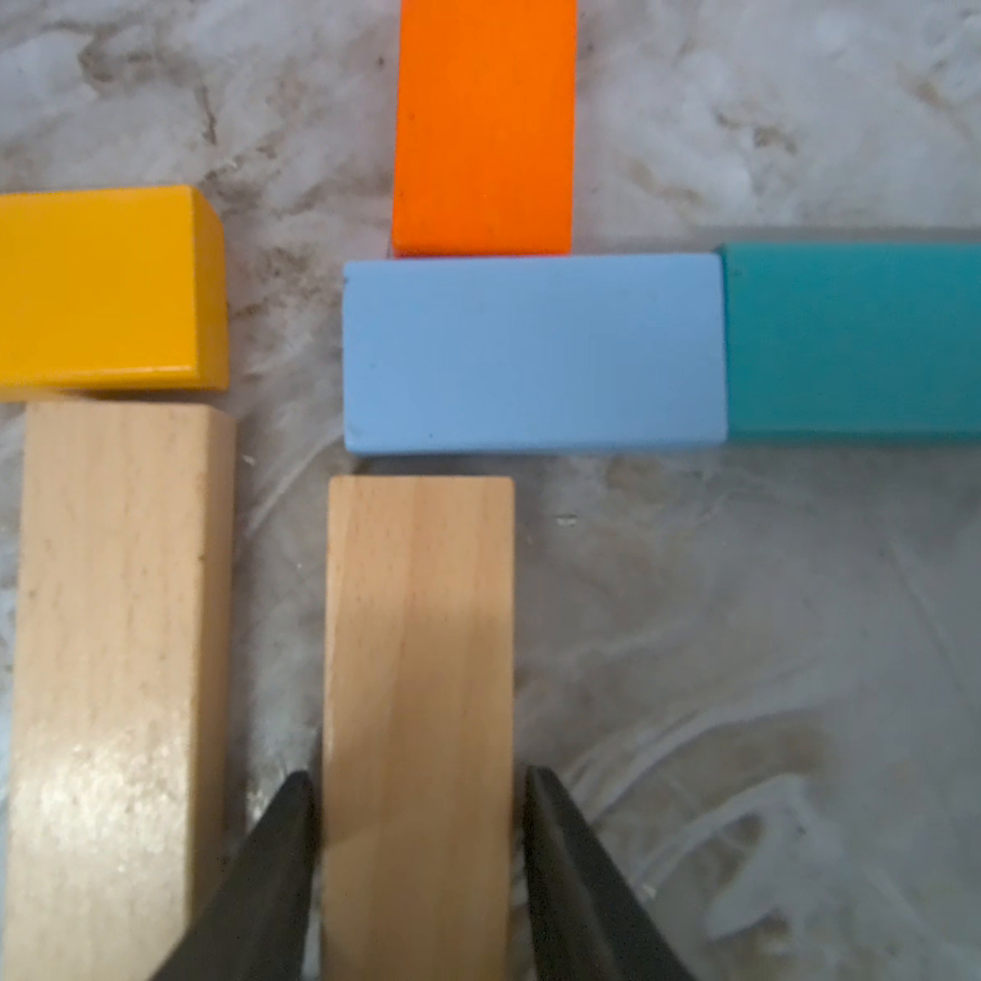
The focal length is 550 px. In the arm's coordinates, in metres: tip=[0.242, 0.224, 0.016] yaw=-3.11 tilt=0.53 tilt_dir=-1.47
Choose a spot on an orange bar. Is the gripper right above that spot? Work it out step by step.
Orange bar: pixel (485, 120)
Spot straight below the gripper: (425, 801)
Offset right in the image ≈ 0.008 m
Offset up in the image ≈ 0.104 m
Image right, in the arm's axes = (cos(yaw), sin(yaw)) = (cos(-3.11), sin(-3.11)) = (-1.000, -0.032)
Image up, in the arm's axes = (-sin(yaw), cos(yaw)) = (0.032, -1.000)
Move = offset right * image right + offset up * image up = 0.008 * (-1.000, -0.032) + 0.104 * (0.032, -1.000) = (-0.005, -0.104) m
New position = tip + move = (0.242, 0.224) + (-0.005, -0.104) = (0.237, 0.120) m
Length of the move = sqrt((-0.005)^2 + (-0.104)^2) = 0.104 m
Lined up (within 0.02 m)? 0.104 >= 0.02, so no
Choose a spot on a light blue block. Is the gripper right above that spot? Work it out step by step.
Light blue block: pixel (550, 352)
Spot straight below the gripper: (425, 801)
Offset right in the image ≈ 0.019 m
Offset up in the image ≈ 0.068 m
Image right, in the arm's axes = (cos(yaw), sin(yaw)) = (cos(-3.11), sin(-3.11)) = (-1.000, -0.032)
Image up, in the arm's axes = (-sin(yaw), cos(yaw)) = (0.032, -1.000)
Move = offset right * image right + offset up * image up = 0.019 * (-1.000, -0.032) + 0.068 * (0.032, -1.000) = (-0.017, -0.069) m
New position = tip + move = (0.242, 0.224) + (-0.017, -0.069) = (0.225, 0.155) m
Length of the move = sqrt((-0.017)^2 + (-0.069)^2) = 0.071 m
Lined up (within 0.02 m)? 0.071 >= 0.02, so no
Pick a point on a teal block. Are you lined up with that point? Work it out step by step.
Teal block: pixel (883, 338)
Spot straight below the gripper: (425, 801)
Offset right in the image ≈ 0.071 m
Offset up in the image ≈ 0.072 m
Image right, in the arm's axes = (cos(yaw), sin(yaw)) = (cos(-3.11), sin(-3.11)) = (-1.000, -0.032)
Image up, in the arm's axes = (-sin(yaw), cos(yaw)) = (0.032, -1.000)
Move = offset right * image right + offset up * image up = 0.071 * (-1.000, -0.032) + 0.072 * (0.032, -1.000) = (-0.069, -0.074) m
New position = tip + move = (0.242, 0.224) + (-0.069, -0.074) = (0.173, 0.150) m
Length of the move = sqrt((-0.069)^2 + (-0.074)^2) = 0.101 m
Lined up (within 0.02 m)? 0.101 >= 0.02, so no
